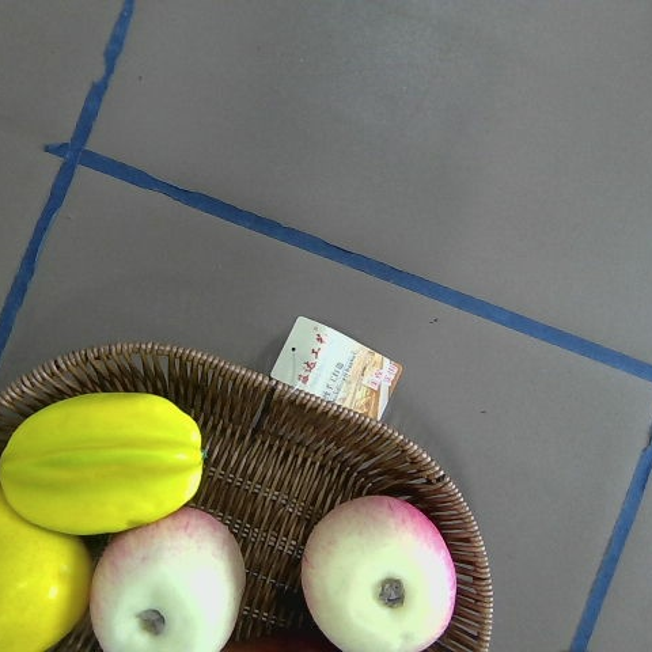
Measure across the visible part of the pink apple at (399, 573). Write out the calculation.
Actual size ≈ 7.8 cm
Endpoints: (302, 573), (454, 573)
Size in pixels = 454 - 302 = 152 px
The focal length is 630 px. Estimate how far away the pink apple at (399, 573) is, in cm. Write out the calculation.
Depth = focal length · actual size / size in pixels = 630 · 7.8 / 152 = 32.3 cm
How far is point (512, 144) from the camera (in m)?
0.39
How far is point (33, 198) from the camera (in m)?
0.38
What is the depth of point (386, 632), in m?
0.31
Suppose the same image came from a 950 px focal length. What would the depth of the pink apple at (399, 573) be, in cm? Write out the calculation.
Depth = focal length · actual size / size in pixels = 950 · 7.8 / 152 = 48.8 cm
